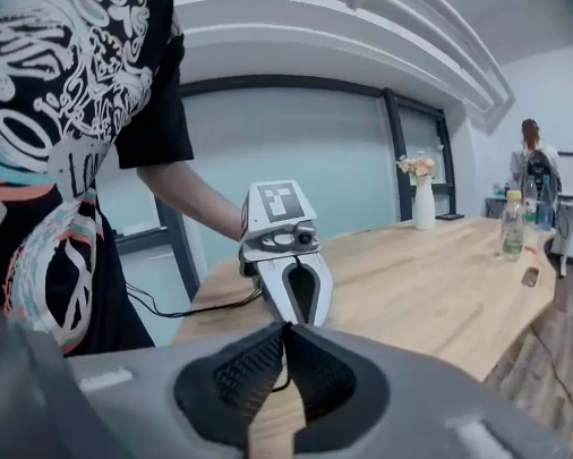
depth order pixel column 314, row 316 vs pixel column 368, row 176 - farther: pixel column 368, row 176
depth order pixel column 343, row 176 vs pixel column 278, row 109 - farther: pixel column 343, row 176
depth order pixel column 384, row 188 vs pixel column 187, row 230 - farther: pixel column 384, row 188
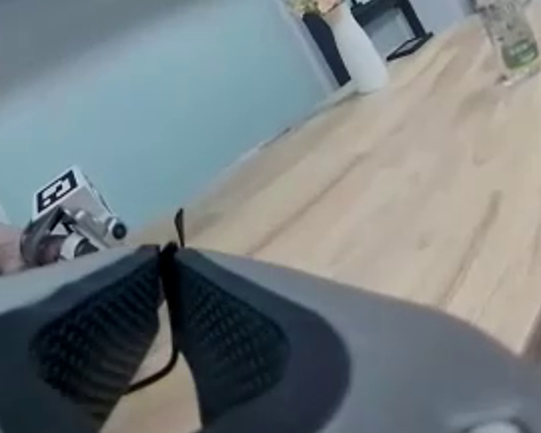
depth order the long table at column 417, row 177 vs the vase at column 357, row 47 - farther: the vase
depth order pixel column 411, row 11 vs pixel column 167, row 147 - farther: pixel column 411, row 11
depth order pixel column 73, row 65 vs pixel column 339, row 173 - farther: pixel column 73, row 65
